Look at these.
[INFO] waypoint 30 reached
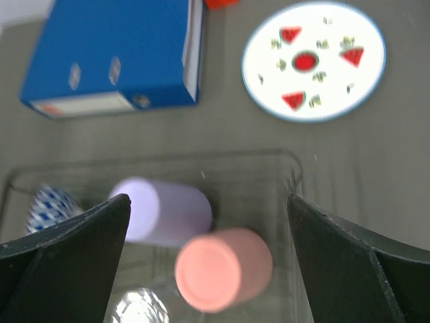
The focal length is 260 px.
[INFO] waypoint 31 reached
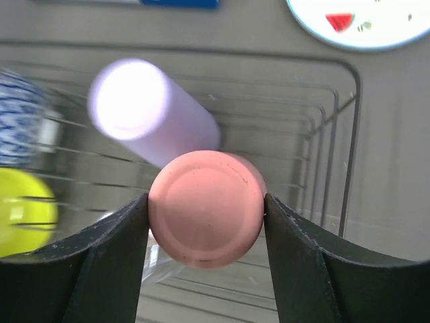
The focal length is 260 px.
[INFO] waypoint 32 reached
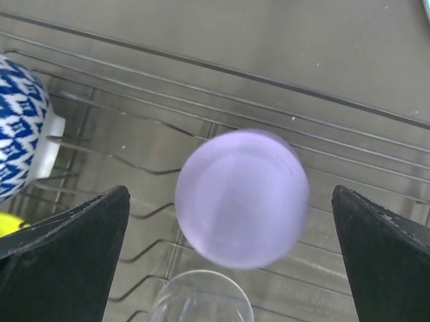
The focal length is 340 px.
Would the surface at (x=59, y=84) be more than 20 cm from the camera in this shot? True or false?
true

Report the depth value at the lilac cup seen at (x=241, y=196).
14.8 cm

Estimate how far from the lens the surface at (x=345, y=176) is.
29.1 cm

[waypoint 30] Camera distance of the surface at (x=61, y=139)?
51.6 cm

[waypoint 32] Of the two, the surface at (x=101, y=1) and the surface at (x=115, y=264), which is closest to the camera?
the surface at (x=115, y=264)

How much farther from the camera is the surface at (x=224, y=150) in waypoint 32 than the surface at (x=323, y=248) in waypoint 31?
7.5 cm

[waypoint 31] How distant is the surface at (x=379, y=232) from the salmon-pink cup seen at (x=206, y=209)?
24.5 cm

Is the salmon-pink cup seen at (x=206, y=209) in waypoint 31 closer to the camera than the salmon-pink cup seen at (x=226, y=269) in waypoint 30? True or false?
true

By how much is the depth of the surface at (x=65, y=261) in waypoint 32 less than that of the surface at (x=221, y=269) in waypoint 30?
12.4 cm

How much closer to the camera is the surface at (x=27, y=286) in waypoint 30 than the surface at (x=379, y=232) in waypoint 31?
21.6 cm

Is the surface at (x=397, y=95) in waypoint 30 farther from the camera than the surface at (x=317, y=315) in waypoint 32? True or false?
true

